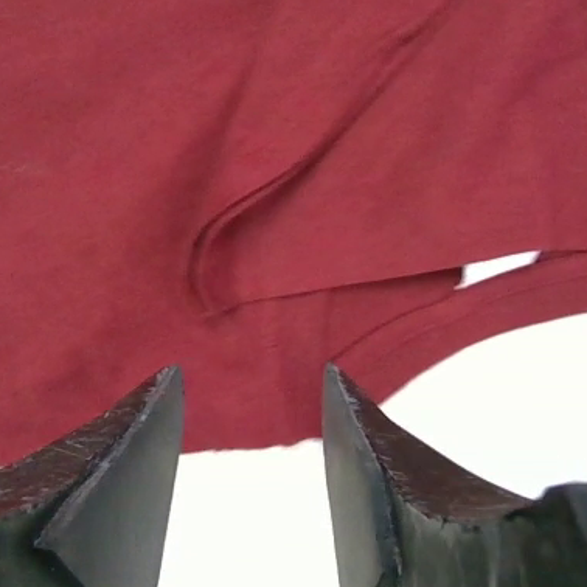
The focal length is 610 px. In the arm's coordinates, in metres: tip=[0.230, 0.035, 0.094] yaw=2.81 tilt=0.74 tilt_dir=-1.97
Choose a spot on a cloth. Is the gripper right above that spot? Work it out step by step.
Cloth: pixel (67, 166)
Spot straight below the gripper: (246, 326)
Error right in the image ≈ -0.064 m
Error up in the image ≈ 0.059 m
Image right, in the arm's axes = (cos(yaw), sin(yaw)) = (cos(2.81), sin(2.81)) = (-0.946, 0.326)
Image up, in the arm's axes = (-sin(yaw), cos(yaw)) = (-0.326, -0.946)
Move = error right × image right + error up × image up = -0.064 × (-0.946, 0.326) + 0.059 × (-0.326, -0.946) = (0.041, -0.077) m
New position = tip + move = (0.230, 0.035) + (0.041, -0.077) = (0.271, -0.042) m
Length of the move = √(0.041² + (-0.077)²) = 0.087 m
Lined up (within 0.02 m)? 0.087 ≥ 0.02, so no
